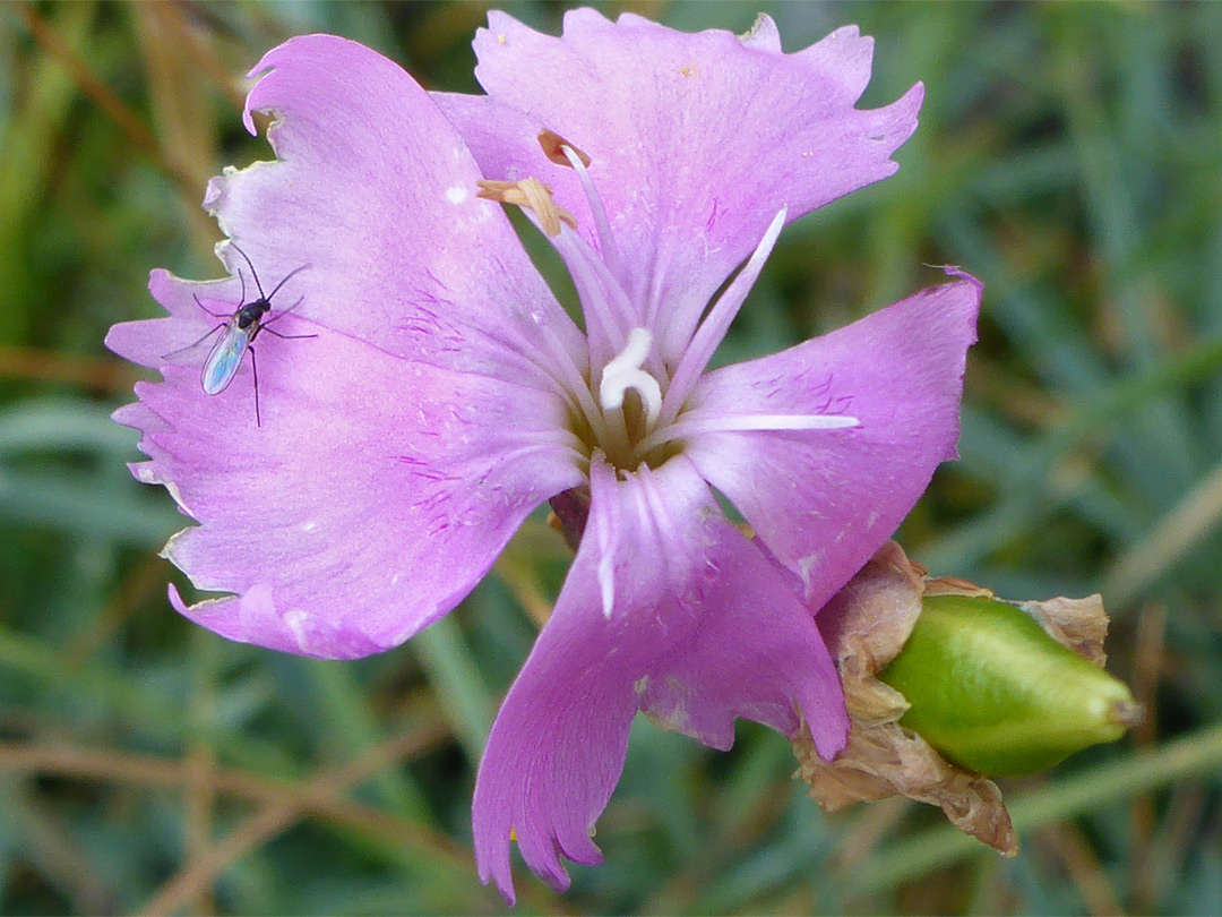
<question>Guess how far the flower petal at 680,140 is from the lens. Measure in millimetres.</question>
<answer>roughly 56 mm</answer>
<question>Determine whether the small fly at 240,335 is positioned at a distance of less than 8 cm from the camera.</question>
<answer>yes</answer>
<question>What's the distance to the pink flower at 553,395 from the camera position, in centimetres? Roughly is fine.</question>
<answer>roughly 6 cm</answer>
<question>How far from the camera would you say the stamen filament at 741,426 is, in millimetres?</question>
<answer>roughly 51 mm</answer>
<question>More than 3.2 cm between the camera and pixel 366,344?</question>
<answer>yes</answer>
